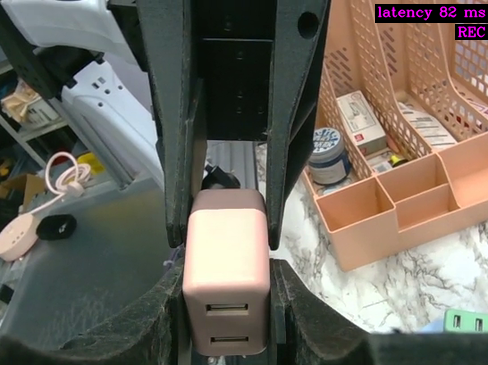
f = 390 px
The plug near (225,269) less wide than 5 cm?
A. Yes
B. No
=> A.
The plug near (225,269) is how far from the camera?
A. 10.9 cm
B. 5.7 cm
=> A.
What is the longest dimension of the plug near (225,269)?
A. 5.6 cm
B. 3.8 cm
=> A.
